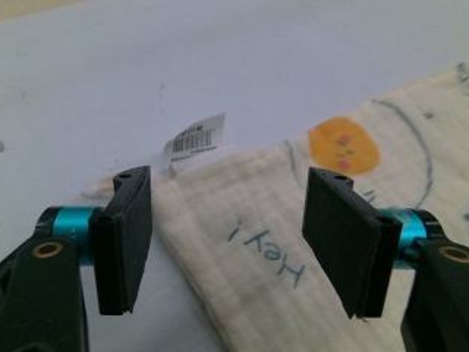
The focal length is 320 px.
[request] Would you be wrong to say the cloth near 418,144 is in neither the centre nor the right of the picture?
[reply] Yes.
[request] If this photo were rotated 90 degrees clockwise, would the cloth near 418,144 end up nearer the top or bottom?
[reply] Bottom.
